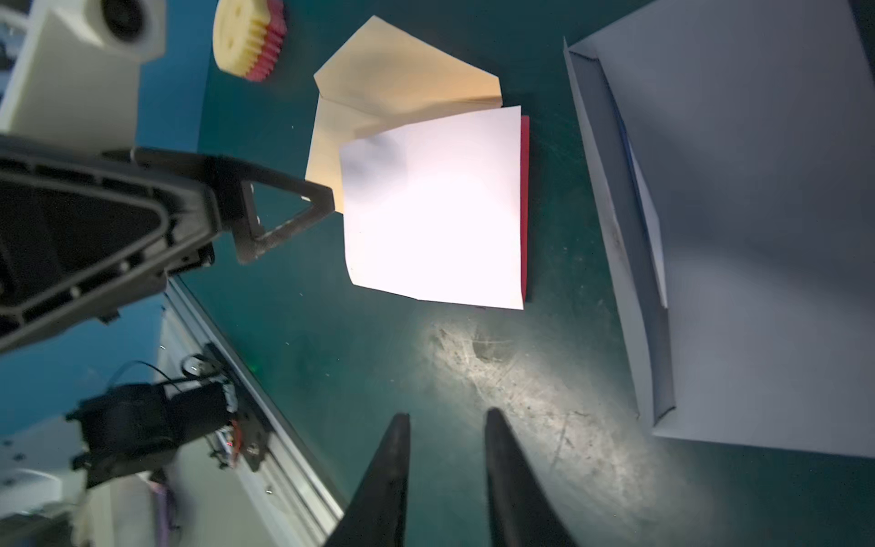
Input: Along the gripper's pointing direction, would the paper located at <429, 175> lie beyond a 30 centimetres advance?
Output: Nope.
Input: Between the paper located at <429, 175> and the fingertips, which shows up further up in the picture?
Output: The paper located at <429, 175>.
